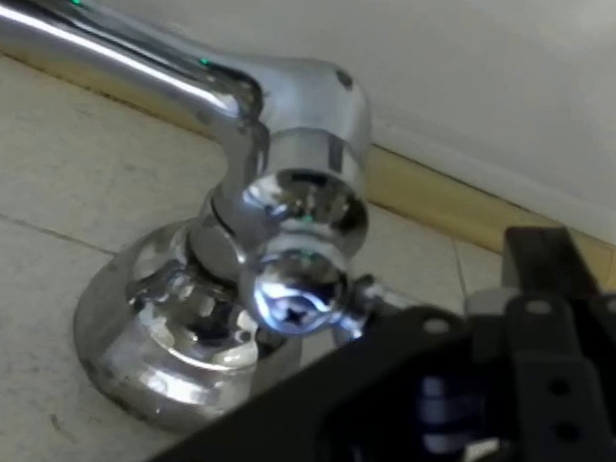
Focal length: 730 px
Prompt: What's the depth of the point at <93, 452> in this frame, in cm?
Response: The camera is 20.8 centimetres from the point at <93, 452>.

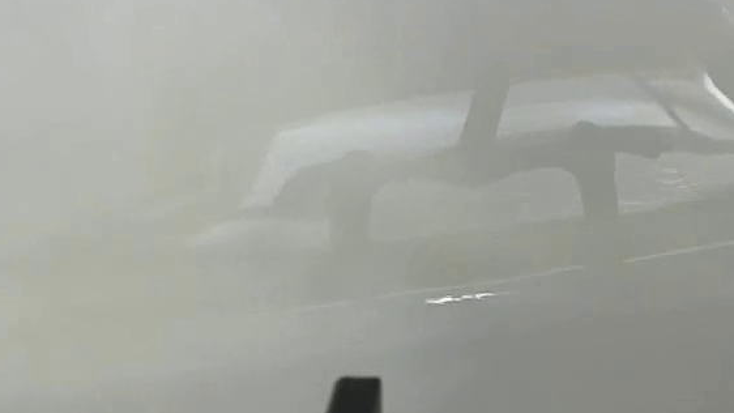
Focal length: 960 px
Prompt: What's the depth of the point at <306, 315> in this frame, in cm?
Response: The camera is 54.6 centimetres from the point at <306, 315>.

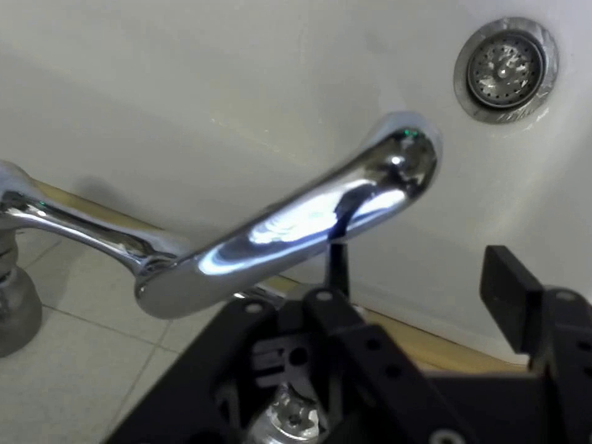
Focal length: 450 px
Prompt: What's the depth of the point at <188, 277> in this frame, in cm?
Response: The camera is 20.7 centimetres from the point at <188, 277>.

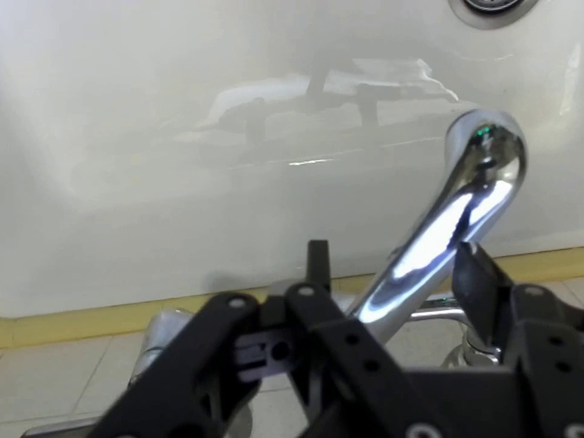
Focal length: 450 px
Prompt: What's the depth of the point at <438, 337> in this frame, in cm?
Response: The camera is 37.7 centimetres from the point at <438, 337>.

